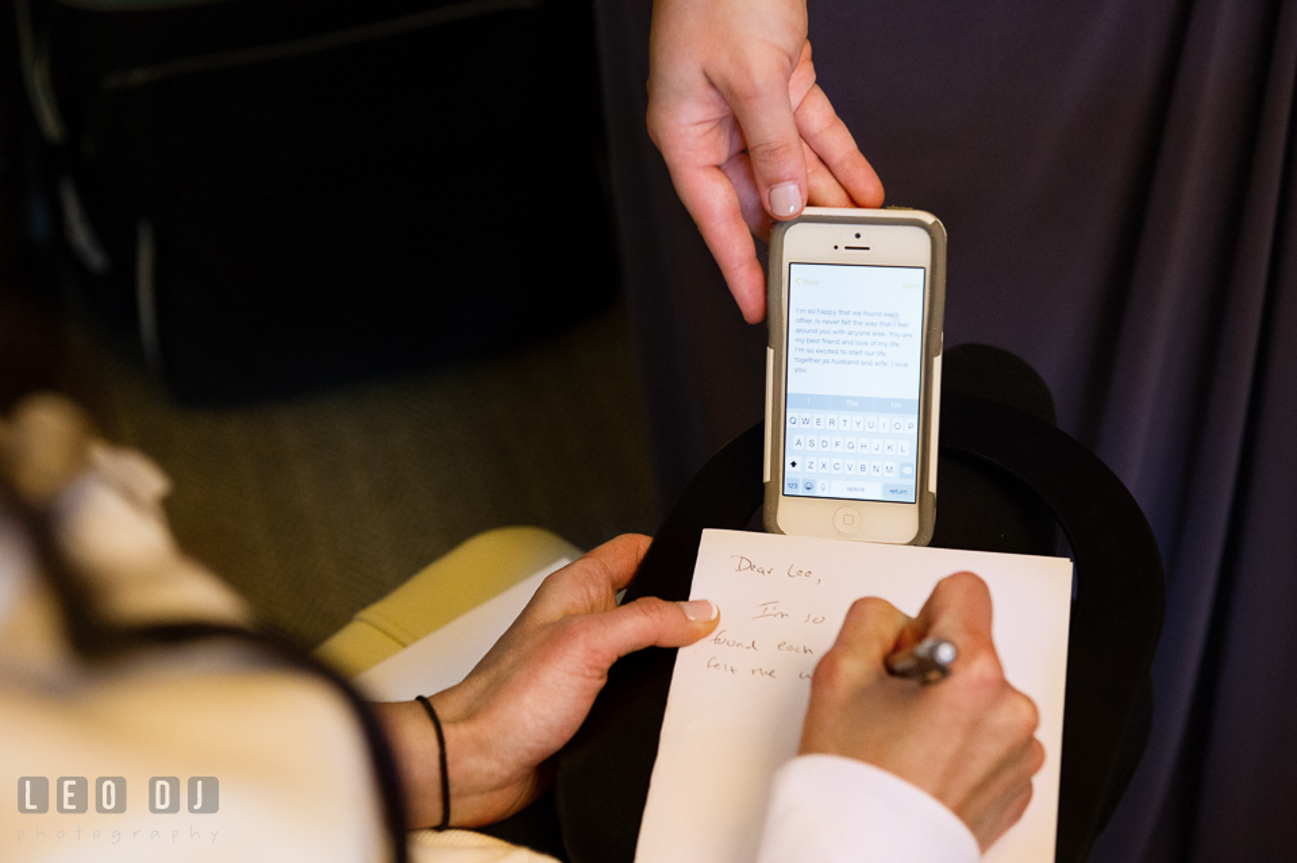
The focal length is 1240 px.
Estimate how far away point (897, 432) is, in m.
0.458
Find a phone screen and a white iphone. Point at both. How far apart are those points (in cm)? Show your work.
Phone screen: at (854, 382), depth ≈ 46.1 cm
White iphone: at (854, 374), depth ≈ 46.1 cm
Offset across the image ≈ 0.3 cm
Depth offset = 46.1 - 46.1 = 0.0 cm
Straight-line distance = √(offset across the image² + depth offset²) = √(0.3² + 0.0²) = 0.3 cm
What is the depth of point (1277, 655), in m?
0.552
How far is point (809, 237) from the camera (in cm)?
46.5
